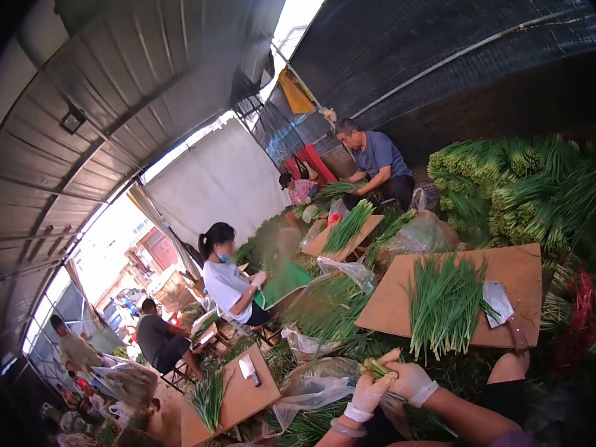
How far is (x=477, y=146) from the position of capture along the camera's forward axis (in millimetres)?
1045

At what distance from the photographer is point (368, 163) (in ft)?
5.627

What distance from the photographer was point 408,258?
0.910m

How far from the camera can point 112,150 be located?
219.0 cm

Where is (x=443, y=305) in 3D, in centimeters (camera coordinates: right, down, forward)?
(44.2, 25.9, 56.6)

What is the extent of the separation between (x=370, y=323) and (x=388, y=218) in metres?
1.145

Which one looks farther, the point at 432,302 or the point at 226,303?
the point at 226,303

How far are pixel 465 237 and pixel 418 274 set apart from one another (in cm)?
68.9

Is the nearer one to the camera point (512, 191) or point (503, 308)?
point (503, 308)

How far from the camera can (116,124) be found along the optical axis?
187.2cm

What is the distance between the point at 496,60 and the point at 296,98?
6.234ft

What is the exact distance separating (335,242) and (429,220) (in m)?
0.615

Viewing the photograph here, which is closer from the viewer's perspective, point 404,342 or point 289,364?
point 404,342

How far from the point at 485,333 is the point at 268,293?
1264mm

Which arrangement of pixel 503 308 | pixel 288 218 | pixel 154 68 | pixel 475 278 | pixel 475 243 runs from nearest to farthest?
1. pixel 503 308
2. pixel 475 278
3. pixel 475 243
4. pixel 154 68
5. pixel 288 218

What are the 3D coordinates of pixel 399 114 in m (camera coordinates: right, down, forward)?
(0.780, -0.844, 1.508)

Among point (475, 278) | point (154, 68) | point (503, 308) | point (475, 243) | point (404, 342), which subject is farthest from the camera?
point (154, 68)

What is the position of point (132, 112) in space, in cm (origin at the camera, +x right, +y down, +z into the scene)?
(-201.0, -129.2, 195.5)

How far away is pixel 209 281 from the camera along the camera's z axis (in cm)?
128.6

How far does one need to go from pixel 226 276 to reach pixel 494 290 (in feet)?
4.386

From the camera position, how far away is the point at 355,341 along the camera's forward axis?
2.937 feet

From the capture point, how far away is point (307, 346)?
2.949 ft

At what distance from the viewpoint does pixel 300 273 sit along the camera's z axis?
1477 mm
